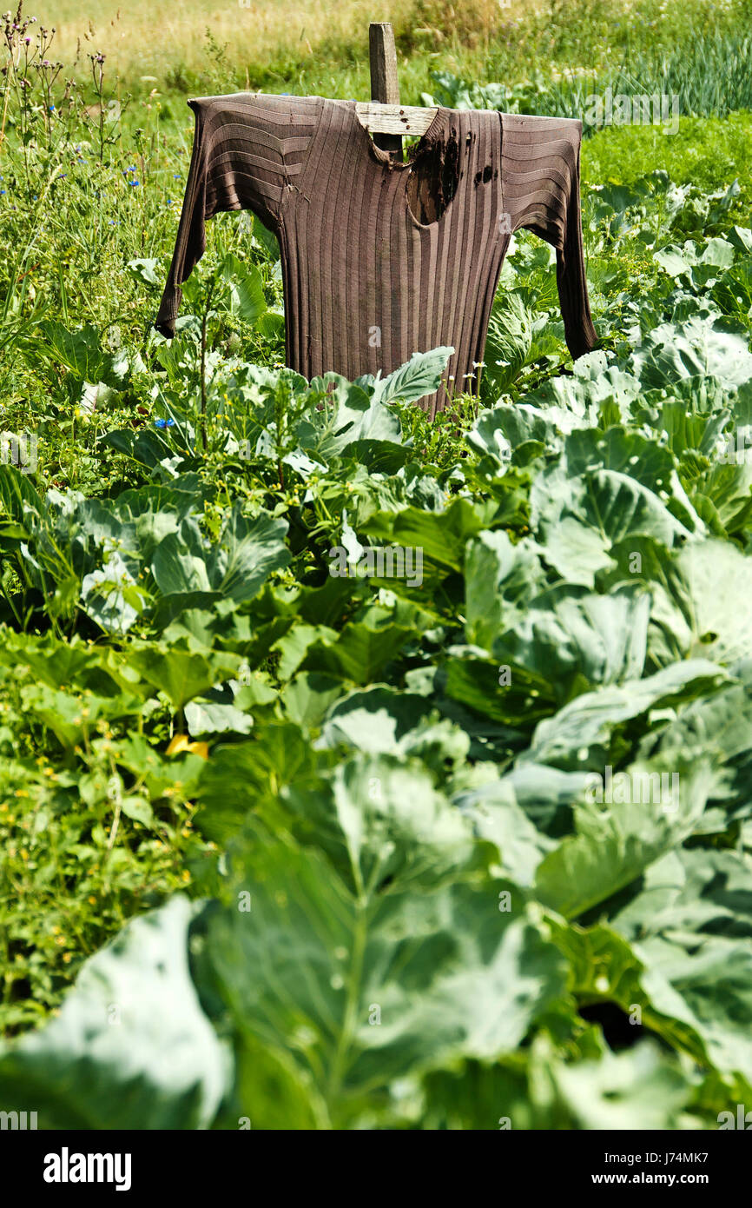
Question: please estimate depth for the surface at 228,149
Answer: Its depth is about 9.3 ft.

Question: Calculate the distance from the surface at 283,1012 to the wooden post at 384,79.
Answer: Best guess: 7.5 ft.

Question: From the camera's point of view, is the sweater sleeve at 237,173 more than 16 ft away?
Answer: no

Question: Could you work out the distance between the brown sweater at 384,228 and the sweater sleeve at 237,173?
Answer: I get 1.1 ft.

